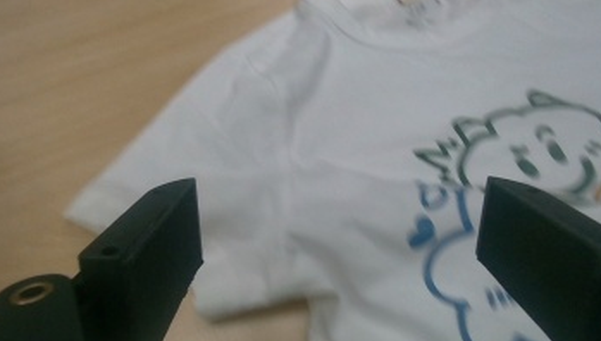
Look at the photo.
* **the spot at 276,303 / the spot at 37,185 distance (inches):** 5.6
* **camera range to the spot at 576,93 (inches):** 9.0
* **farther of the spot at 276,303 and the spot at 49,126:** spot at 49,126
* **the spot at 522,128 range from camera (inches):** 8.5
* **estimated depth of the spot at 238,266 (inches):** 6.9
